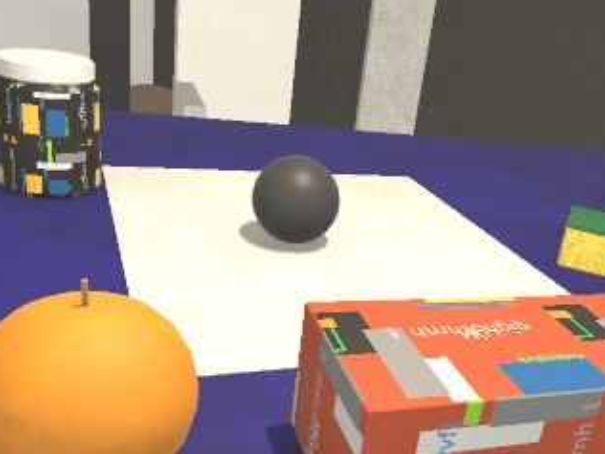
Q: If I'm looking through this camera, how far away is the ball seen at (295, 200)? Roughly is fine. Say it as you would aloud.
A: fifty centimetres
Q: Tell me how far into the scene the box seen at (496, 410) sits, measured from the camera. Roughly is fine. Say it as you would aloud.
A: twenty-five centimetres
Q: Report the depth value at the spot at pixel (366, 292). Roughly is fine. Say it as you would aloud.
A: forty-seven centimetres
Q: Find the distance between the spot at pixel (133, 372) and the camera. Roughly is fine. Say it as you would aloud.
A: twenty-four centimetres
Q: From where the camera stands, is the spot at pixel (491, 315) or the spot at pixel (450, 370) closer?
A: the spot at pixel (450, 370)
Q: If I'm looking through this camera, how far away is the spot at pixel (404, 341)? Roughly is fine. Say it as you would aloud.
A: twenty-eight centimetres
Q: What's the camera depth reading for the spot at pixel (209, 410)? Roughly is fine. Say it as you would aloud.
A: thirty-three centimetres
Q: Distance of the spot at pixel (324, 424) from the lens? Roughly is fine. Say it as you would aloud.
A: twenty-eight centimetres
